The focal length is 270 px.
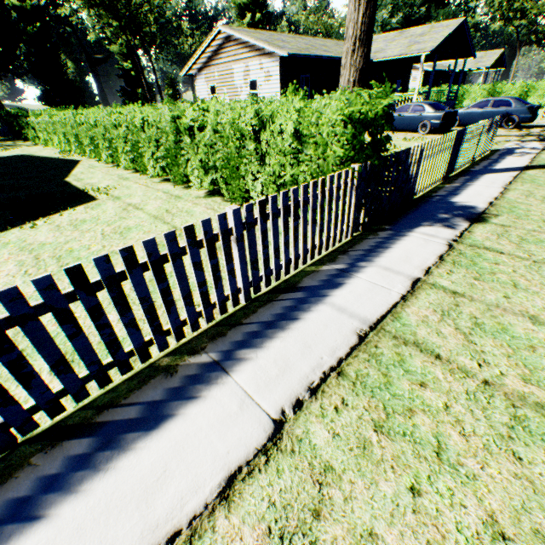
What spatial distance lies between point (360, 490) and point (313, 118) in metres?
4.61

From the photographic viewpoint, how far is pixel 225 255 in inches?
119

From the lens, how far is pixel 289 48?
1745 cm

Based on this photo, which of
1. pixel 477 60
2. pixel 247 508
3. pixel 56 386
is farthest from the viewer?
pixel 477 60

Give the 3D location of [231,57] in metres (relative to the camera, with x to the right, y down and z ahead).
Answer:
(-3.00, -15.61, 19.78)

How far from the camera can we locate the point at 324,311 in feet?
10.7

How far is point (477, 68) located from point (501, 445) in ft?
190

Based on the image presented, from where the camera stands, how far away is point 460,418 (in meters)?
2.11

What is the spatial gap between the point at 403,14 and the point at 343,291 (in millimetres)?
71850

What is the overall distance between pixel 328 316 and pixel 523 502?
1.96m

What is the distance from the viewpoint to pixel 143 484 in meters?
1.86

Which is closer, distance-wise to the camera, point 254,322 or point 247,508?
point 247,508

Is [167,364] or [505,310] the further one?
[505,310]

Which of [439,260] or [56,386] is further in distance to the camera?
[439,260]

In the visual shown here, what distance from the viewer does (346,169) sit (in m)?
4.12

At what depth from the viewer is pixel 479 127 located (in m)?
8.59

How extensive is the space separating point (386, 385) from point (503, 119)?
21.4 m

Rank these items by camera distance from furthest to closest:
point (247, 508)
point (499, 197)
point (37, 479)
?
point (499, 197) > point (37, 479) > point (247, 508)

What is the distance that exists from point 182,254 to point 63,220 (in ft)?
19.8

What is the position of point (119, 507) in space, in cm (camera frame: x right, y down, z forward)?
(-99, 152, 176)

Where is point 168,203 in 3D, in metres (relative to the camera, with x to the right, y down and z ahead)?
(-2.86, -1.88, 7.46)

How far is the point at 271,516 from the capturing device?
5.49 feet

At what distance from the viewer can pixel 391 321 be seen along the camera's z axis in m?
3.04
